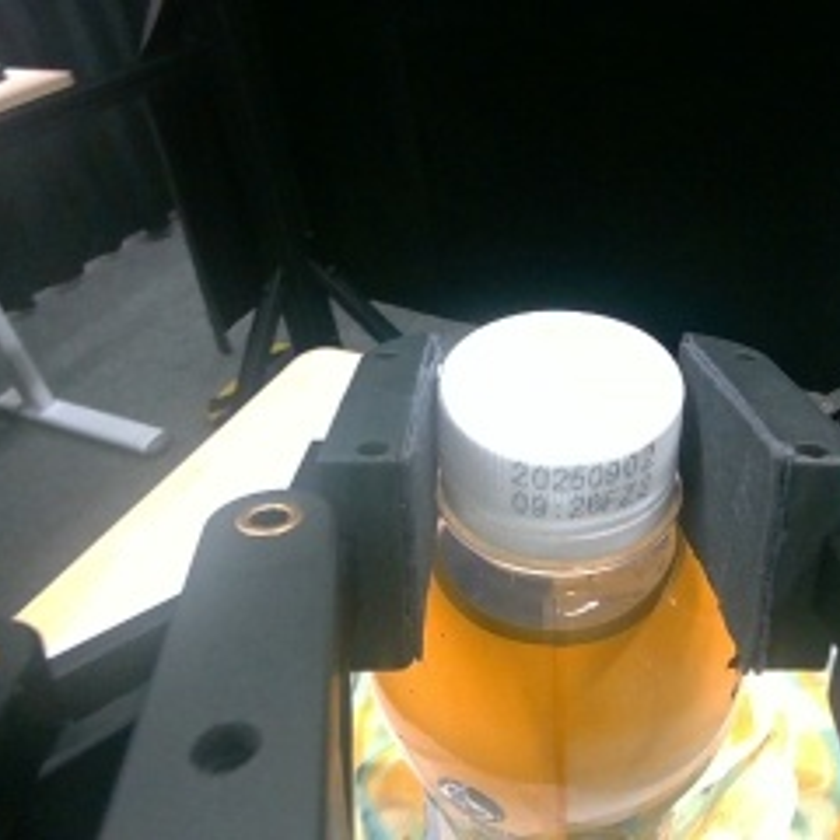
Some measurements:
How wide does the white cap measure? 31 mm
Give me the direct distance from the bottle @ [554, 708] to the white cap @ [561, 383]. 46 mm
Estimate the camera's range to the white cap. 104 mm
